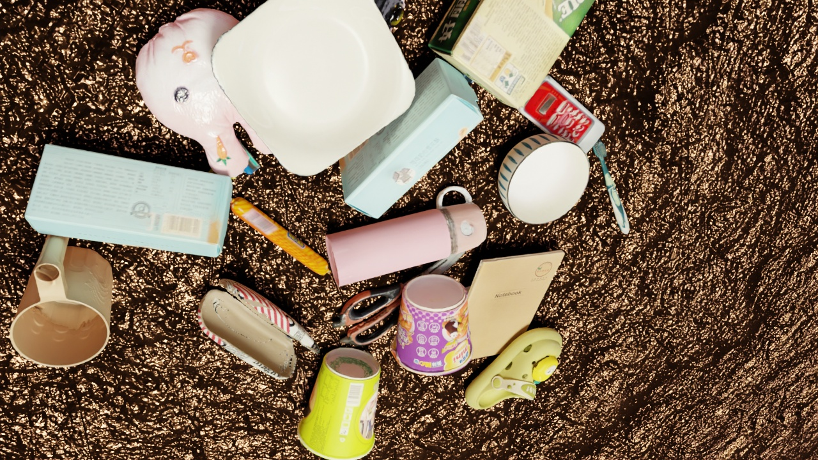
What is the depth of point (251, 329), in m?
0.691
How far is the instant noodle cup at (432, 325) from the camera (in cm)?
77.8
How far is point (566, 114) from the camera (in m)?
0.739
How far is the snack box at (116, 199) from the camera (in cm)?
57.5
